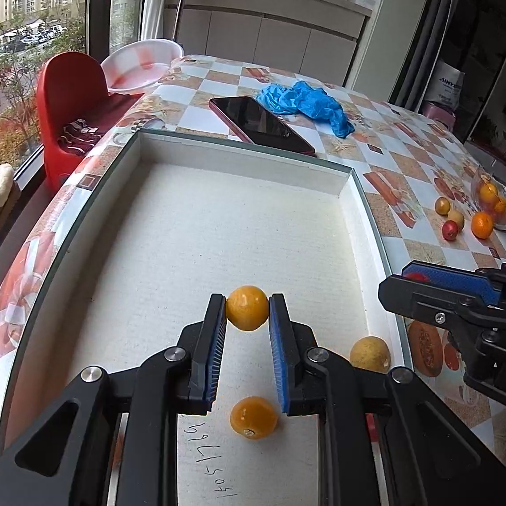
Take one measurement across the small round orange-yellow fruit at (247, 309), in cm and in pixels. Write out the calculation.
Actual size ≈ 2.0 cm
Opposite edges: (247, 285), (247, 331)
Size in pixels = 331 - 285 = 46 px
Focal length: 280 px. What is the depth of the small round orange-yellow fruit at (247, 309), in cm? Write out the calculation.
Depth = focal length × actual size / size in pixels = 280 × 2.0 / 46 = 12.2 cm
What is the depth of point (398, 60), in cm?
119.7
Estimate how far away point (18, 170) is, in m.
0.699
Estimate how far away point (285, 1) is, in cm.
110.5
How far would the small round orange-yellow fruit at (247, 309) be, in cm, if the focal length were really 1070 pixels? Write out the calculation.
Depth = focal length × actual size / size in pixels = 1070 × 2.0 / 46 = 46.5 cm
